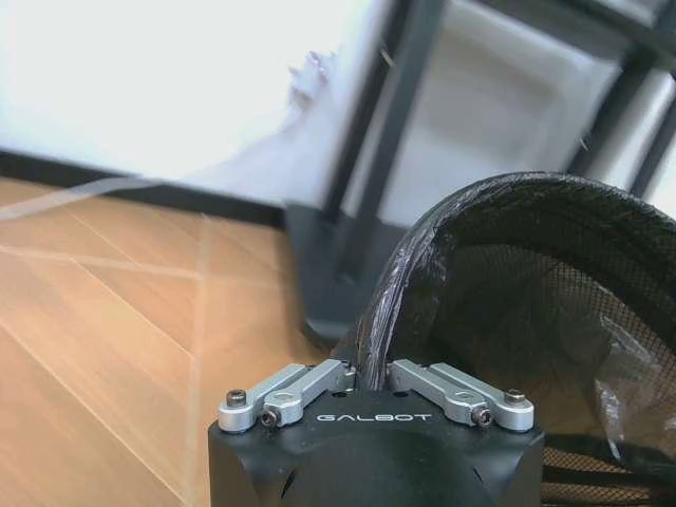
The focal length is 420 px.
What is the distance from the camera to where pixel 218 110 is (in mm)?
821

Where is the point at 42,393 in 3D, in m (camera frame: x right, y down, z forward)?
(-0.337, 0.153, 0.467)

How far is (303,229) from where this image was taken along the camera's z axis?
0.83m

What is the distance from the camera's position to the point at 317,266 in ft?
2.38

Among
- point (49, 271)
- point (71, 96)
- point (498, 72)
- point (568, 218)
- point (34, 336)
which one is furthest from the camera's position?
point (498, 72)

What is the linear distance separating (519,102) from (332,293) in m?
0.66

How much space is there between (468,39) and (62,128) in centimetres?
81.9

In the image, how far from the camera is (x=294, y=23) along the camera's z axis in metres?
0.77

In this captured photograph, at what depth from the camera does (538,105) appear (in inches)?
38.30

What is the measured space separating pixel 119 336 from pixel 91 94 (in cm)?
47.3

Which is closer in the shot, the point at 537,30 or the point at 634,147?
the point at 537,30

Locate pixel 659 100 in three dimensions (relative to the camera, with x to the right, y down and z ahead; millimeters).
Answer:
(694, -343, 898)

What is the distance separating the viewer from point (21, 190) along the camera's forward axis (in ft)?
2.56

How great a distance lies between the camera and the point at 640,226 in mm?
243

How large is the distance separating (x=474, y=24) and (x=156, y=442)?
0.92 m

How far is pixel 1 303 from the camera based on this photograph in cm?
55.2

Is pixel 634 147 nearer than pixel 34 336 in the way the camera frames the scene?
No
